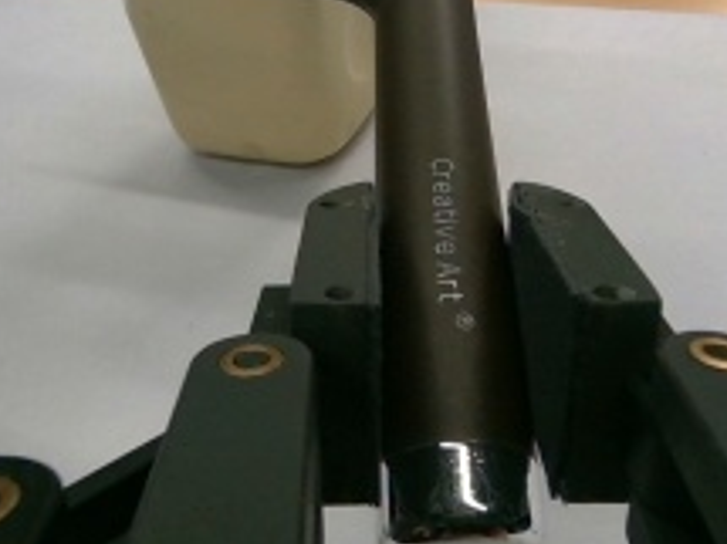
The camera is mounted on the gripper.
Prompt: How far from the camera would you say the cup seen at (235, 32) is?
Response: 26.2 centimetres.

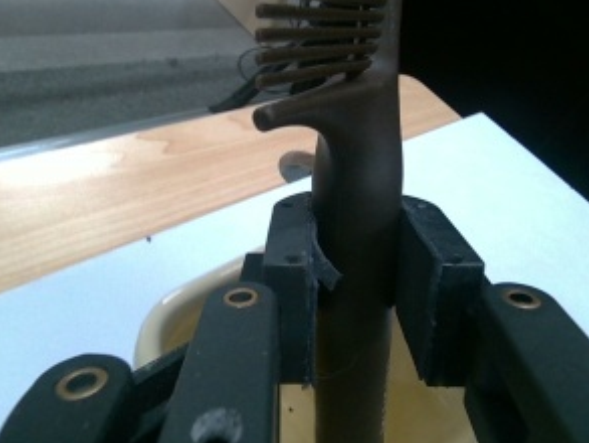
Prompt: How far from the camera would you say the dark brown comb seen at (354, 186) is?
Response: 9.0 centimetres.

